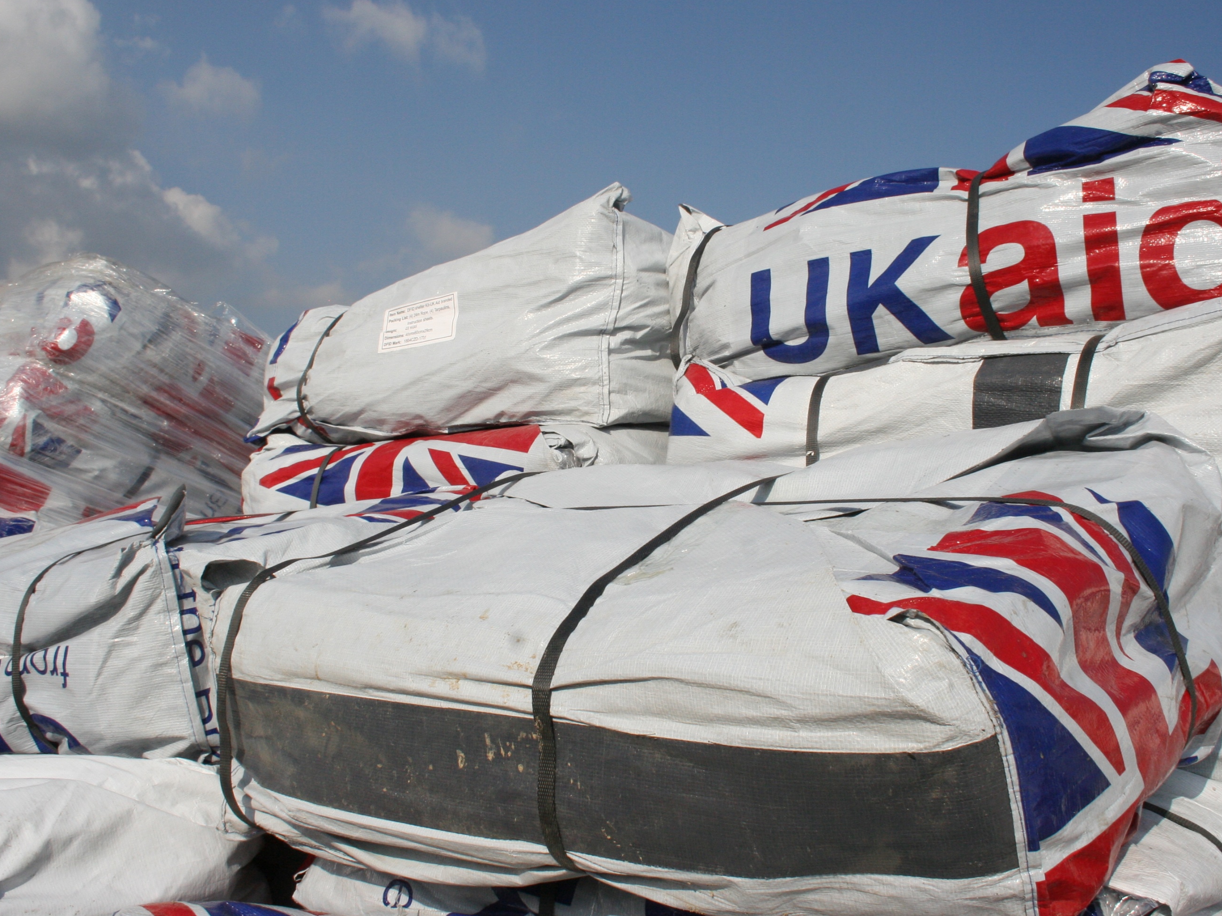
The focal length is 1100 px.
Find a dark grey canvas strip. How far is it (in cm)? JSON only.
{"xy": [637, 787], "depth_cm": 110.8}
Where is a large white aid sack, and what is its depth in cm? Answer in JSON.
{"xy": [1037, 237], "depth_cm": 188.8}
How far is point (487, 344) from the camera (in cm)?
247.1
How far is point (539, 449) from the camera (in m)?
2.335
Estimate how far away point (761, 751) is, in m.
1.049
